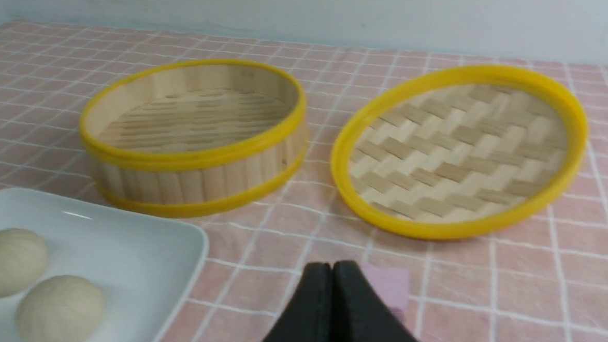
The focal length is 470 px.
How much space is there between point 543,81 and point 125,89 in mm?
437

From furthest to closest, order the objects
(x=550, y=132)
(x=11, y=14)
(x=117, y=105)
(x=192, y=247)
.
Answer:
(x=11, y=14) → (x=117, y=105) → (x=550, y=132) → (x=192, y=247)

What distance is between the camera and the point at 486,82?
0.48 m

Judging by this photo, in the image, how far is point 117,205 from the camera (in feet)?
1.47

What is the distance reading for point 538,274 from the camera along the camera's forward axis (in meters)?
0.35

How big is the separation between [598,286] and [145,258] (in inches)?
13.63

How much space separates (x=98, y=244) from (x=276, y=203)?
157 millimetres

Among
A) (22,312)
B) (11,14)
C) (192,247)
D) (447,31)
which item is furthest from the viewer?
(11,14)

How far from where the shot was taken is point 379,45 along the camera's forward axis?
76.9cm

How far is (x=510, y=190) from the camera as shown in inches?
15.14

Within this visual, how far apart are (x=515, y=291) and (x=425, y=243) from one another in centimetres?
7.7

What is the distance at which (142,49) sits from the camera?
0.82 meters

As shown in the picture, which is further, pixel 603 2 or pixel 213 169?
pixel 603 2

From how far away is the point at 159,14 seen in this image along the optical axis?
34.35 inches

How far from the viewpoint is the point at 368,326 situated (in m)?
0.08

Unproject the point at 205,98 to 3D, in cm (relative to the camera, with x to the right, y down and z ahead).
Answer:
(-12.0, -8.8, 57.3)

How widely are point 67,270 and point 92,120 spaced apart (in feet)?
0.57

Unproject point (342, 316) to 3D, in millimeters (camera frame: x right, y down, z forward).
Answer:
(7, 28, 90)

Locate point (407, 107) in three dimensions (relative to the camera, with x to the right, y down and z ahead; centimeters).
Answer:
(11.3, -7.0, 51.2)

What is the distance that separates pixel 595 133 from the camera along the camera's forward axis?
1.708ft

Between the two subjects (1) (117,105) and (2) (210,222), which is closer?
(2) (210,222)

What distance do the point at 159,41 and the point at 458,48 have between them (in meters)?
0.51

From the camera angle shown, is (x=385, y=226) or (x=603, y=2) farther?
(x=603, y=2)
